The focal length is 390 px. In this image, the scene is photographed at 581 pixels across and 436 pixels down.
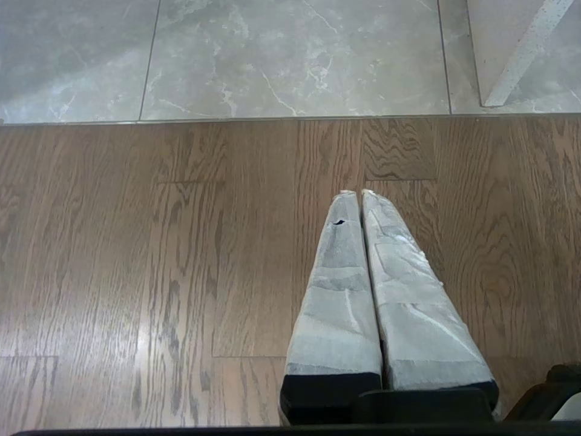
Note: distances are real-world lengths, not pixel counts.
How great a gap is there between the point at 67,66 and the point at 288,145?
52.5cm

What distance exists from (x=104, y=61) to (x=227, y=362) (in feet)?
2.248

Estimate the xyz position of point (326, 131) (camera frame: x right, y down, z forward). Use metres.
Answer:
(0.072, -0.169, 0.764)

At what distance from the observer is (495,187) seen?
27.06 inches

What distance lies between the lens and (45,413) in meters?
0.664

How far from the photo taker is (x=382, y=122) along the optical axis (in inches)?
29.78

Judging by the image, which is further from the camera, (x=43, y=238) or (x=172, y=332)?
(x=43, y=238)

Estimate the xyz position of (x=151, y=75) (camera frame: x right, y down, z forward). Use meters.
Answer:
(-0.290, -0.300, 0.855)

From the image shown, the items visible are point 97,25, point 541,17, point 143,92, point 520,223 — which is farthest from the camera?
point 97,25

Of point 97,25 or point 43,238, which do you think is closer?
point 43,238

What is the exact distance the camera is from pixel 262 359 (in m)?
0.642

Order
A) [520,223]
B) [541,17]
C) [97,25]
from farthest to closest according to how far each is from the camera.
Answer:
[97,25]
[520,223]
[541,17]

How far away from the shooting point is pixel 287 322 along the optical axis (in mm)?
654

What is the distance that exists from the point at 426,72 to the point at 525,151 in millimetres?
250

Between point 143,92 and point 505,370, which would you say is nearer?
point 505,370

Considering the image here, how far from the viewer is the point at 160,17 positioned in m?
0.907

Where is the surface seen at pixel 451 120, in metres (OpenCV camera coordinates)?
(0.313, -0.189, 0.739)

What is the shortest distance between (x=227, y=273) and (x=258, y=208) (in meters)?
0.130

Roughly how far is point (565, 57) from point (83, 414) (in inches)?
43.62

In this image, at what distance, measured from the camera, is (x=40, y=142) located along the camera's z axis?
0.829 m

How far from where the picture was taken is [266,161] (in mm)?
759

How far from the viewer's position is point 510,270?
2.099 feet

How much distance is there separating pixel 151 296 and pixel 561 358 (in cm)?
69.0
